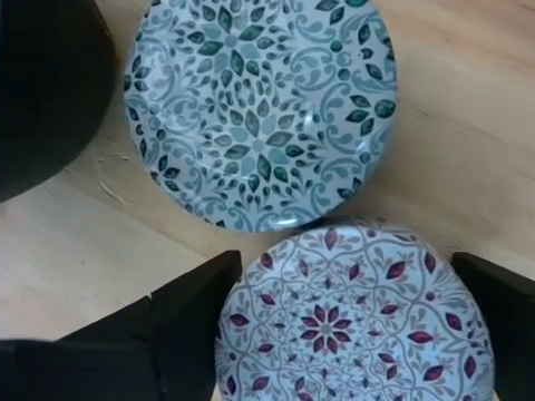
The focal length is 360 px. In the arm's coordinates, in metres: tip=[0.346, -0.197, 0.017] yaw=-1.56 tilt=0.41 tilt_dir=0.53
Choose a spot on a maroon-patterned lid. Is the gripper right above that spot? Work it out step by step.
Maroon-patterned lid: pixel (352, 318)
Going straight down, the gripper lands at: (348, 267)
Error right in the image ≈ 0.006 m
Error up in the image ≈ -0.005 m
Image right, in the arm's axes = (cos(yaw), sin(yaw)) = (cos(-1.56), sin(-1.56)) = (0.011, -1.000)
Image up, in the arm's axes = (-sin(yaw), cos(yaw)) = (1.000, 0.011)
Move = error right × image right + error up × image up = 0.006 × (0.011, -1.000) + (-0.005) × (1.000, 0.011) = (-0.005, -0.006) m
Goal = tip + move = (0.346, -0.197) + (-0.005, -0.006) = (0.341, -0.203) m
Distance to move = √((-0.005)² + (-0.006)²) = 0.008 m
Lined up (within 0.02 m)? 0.008 < 0.02, so yes
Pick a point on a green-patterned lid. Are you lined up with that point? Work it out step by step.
Green-patterned lid: pixel (262, 106)
Going straight down, the gripper lands at: (348, 267)
Error right in the image ≈ -0.013 m
Error up in the image ≈ 0.040 m
Image right, in the arm's axes = (cos(yaw), sin(yaw)) = (cos(-1.56), sin(-1.56)) = (0.011, -1.000)
Image up, in the arm's axes = (-sin(yaw), cos(yaw)) = (1.000, 0.011)
Move = error right × image right + error up × image up = -0.013 × (0.011, -1.000) + 0.040 × (1.000, 0.011) = (0.040, 0.013) m
Goal = tip + move = (0.346, -0.197) + (0.040, 0.013) = (0.386, -0.184) m
Distance to move = √(0.040² + 0.013²) = 0.042 m
Lined up (within 0.02 m)? 0.042 ≥ 0.02, so no
